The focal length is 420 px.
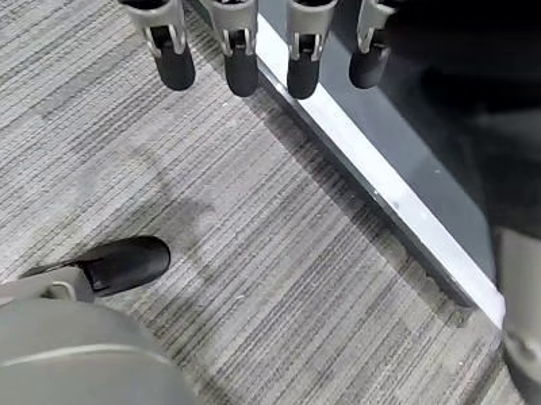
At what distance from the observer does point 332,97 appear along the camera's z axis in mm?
541

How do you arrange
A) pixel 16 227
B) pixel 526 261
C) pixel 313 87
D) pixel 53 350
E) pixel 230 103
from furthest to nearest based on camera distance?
1. pixel 230 103
2. pixel 16 227
3. pixel 313 87
4. pixel 53 350
5. pixel 526 261

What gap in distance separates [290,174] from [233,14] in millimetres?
541

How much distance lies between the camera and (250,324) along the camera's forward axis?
65.0 centimetres

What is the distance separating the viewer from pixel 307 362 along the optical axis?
2.201 feet

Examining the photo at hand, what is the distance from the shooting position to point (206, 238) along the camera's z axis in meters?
0.642

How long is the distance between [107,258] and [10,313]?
373 millimetres

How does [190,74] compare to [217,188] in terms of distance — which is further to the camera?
[217,188]

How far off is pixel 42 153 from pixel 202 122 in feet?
0.713

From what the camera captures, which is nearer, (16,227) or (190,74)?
(190,74)

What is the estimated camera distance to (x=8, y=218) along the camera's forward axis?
573 millimetres

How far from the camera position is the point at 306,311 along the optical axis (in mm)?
678

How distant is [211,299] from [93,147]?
0.272 meters

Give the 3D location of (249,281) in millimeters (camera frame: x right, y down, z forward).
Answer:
(-31, 120, 655)

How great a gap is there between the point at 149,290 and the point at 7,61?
0.363 meters

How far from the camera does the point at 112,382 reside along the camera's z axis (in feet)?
0.475

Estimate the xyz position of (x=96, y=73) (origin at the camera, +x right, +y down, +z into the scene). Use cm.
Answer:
(-24.7, -18.6, 61.8)

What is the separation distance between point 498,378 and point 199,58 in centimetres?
77.3

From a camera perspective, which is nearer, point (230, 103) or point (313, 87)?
point (313, 87)

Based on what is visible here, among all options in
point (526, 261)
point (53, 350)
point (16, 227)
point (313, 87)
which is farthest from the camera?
point (16, 227)

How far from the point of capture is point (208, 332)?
63.1 cm

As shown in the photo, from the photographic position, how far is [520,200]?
0.052m

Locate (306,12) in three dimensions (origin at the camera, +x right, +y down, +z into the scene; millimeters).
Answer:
(12, -63, 138)
